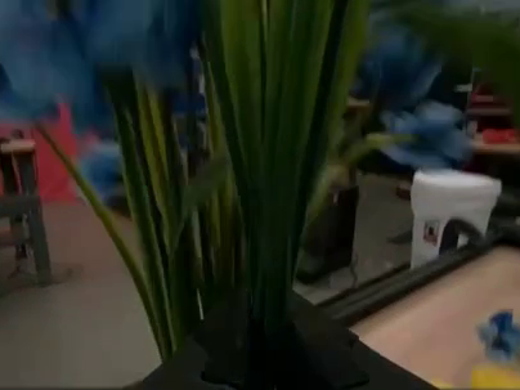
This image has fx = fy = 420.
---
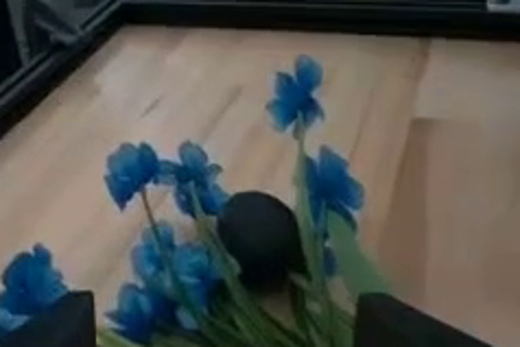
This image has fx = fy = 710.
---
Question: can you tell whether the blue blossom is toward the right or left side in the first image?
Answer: Right.

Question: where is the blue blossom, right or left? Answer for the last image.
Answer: Left.

